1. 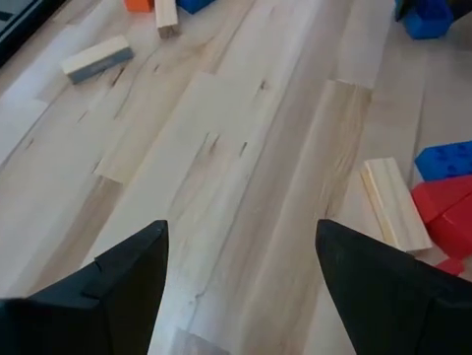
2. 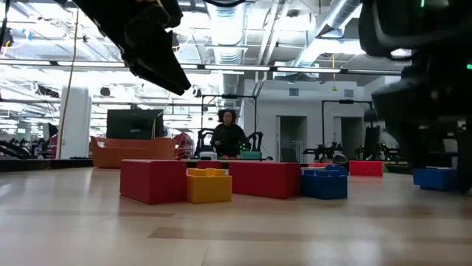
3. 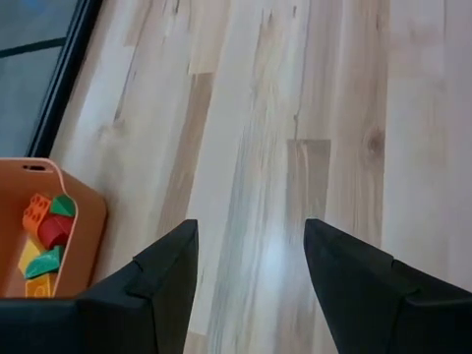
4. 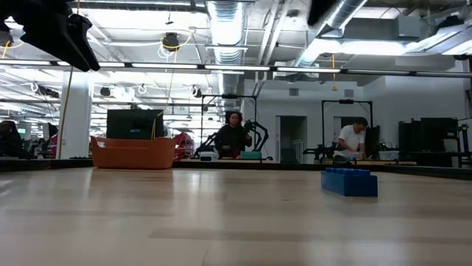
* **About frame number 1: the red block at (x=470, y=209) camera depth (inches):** 9
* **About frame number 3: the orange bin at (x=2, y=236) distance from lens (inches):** 14
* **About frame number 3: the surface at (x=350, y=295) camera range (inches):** 3
